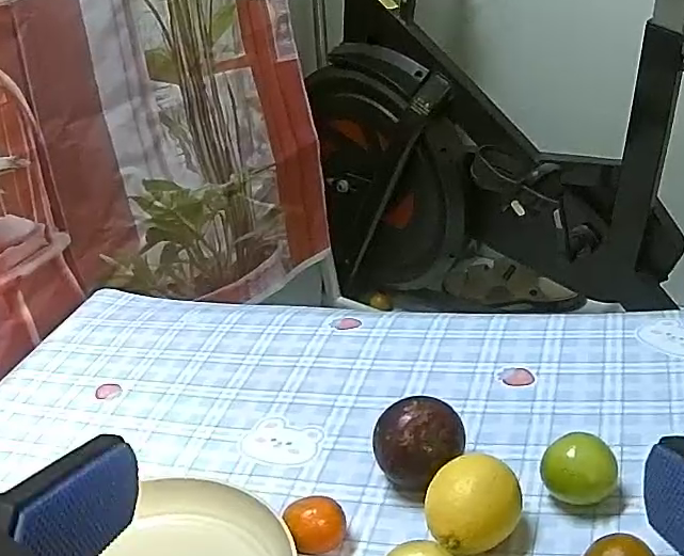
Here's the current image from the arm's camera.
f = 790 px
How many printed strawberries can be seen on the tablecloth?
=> Three printed strawberries can be seen.
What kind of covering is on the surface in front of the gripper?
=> It is a light blue and white checked cloth with small bear faces and strawberries on it.
From where this photo was taken, how far away is the spot at pixel (267, 88)?
=> Approx. 53.0 inches.
I want to know how far the dark purple passion fruit at (417, 445) is from the camera.
=> Approx. 19.3 inches.
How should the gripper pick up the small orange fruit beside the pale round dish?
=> Close the jaws gently around its sides, keeping clear of the dish's rim, so that it isn't squashed and doesn't roll away.
How far is the spot at pixel (190, 372) from where the picture was taken?
=> Approx. 27.2 inches.
